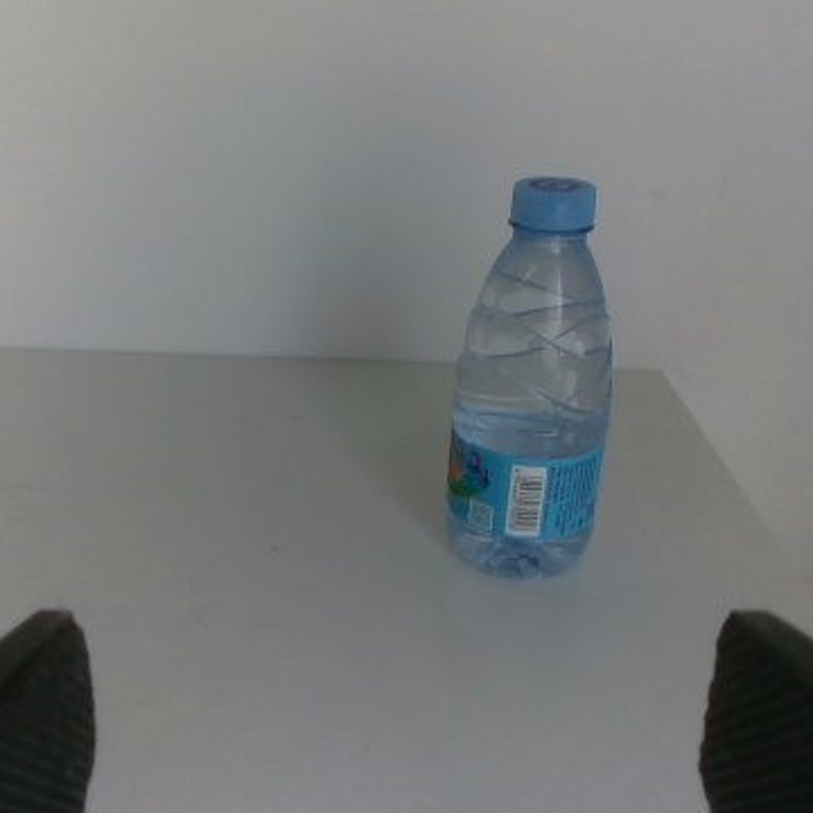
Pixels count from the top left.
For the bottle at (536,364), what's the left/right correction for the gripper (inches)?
Close to 2.6 in to the right.
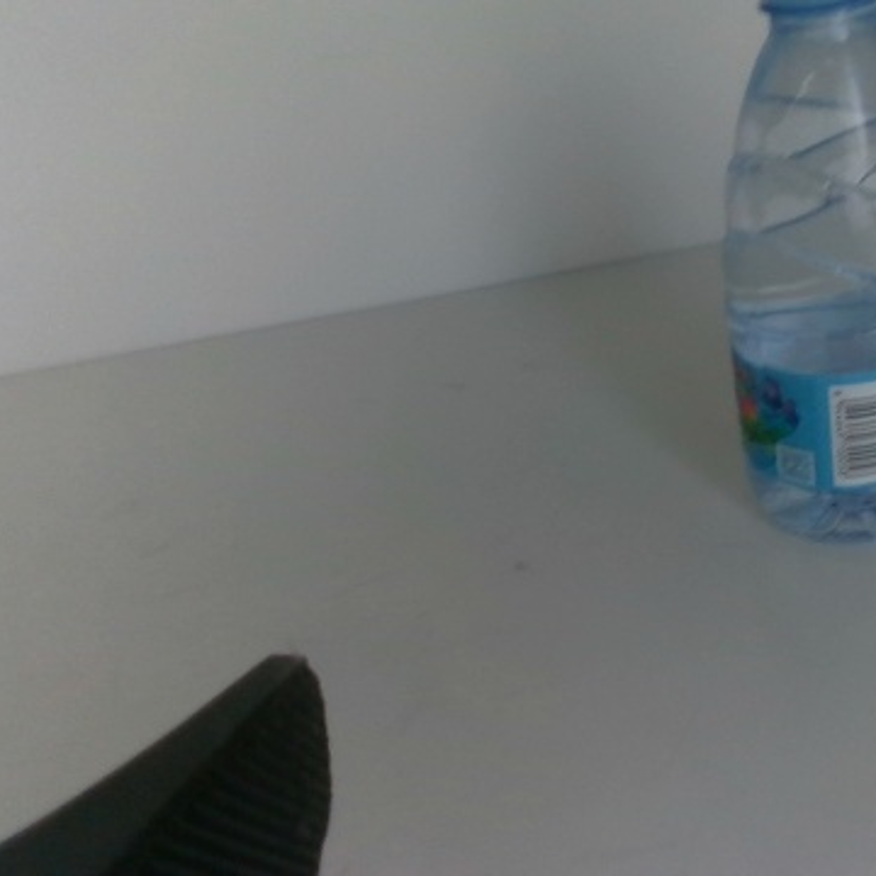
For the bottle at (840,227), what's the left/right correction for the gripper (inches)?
Close to 2.1 in to the right.
